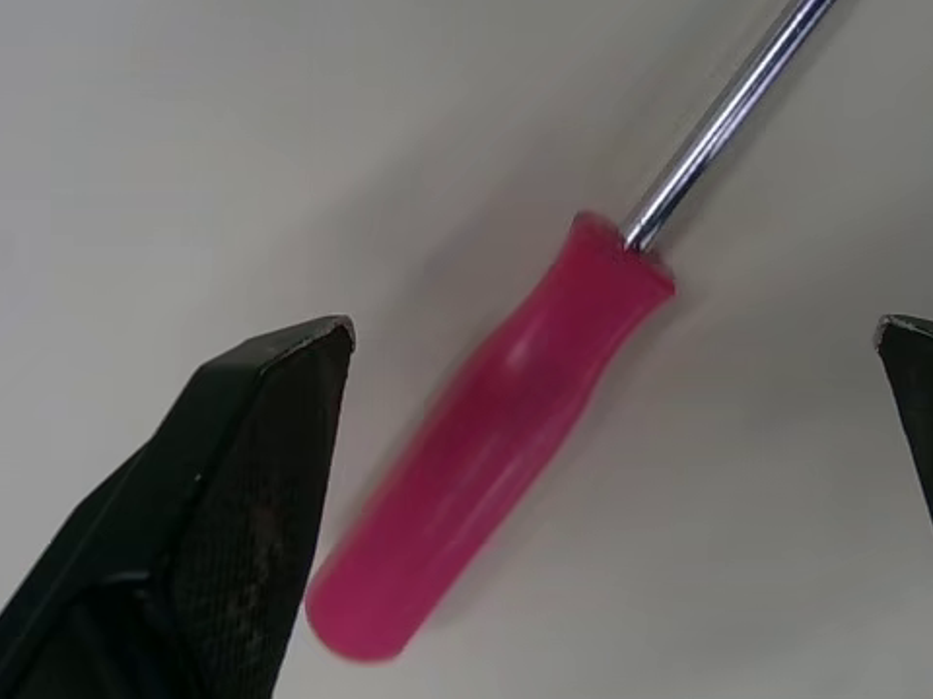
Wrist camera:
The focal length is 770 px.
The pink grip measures 2.0 centimeters across.
